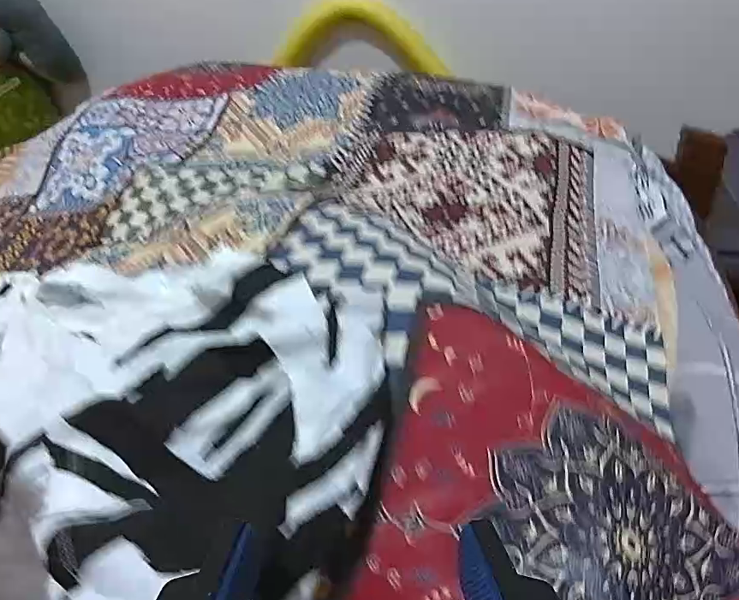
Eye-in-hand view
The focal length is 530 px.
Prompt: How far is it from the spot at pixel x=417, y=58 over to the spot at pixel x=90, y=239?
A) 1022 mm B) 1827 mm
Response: A)

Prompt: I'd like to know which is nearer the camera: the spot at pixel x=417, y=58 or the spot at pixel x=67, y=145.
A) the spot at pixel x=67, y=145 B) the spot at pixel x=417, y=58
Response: A)

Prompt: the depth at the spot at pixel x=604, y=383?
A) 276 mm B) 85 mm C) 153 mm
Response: A)

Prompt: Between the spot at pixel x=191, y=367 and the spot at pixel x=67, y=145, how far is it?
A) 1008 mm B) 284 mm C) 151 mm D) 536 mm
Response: D)

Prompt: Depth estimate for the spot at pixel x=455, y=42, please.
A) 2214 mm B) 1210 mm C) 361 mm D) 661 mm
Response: B)

